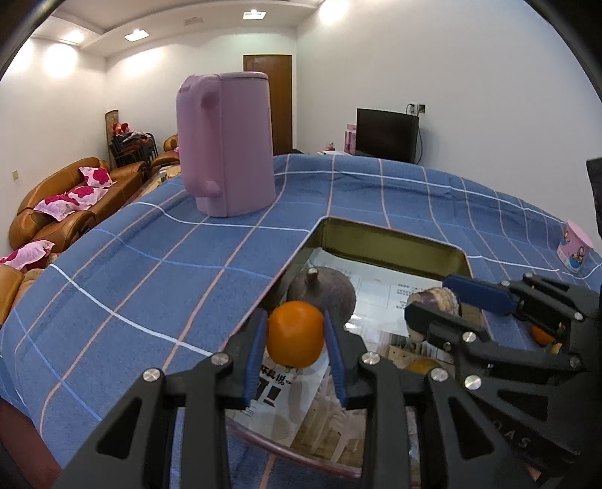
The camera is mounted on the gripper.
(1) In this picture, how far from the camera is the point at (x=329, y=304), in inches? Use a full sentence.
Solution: The camera sees the point at (x=329, y=304) at a depth of 5.6 in.
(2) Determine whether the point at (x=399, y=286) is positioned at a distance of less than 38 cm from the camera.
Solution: Yes
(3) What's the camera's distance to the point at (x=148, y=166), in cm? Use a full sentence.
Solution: Relative to the camera, the point at (x=148, y=166) sits at a depth of 274.1 cm.
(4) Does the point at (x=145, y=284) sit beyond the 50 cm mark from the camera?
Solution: No
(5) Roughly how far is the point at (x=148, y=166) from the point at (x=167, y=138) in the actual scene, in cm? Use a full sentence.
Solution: The real-world distance between the point at (x=148, y=166) and the point at (x=167, y=138) is approximately 81.1 cm.
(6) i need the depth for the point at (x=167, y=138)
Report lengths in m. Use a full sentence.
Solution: Looking through the camera, the point at (x=167, y=138) is about 3.146 m away.
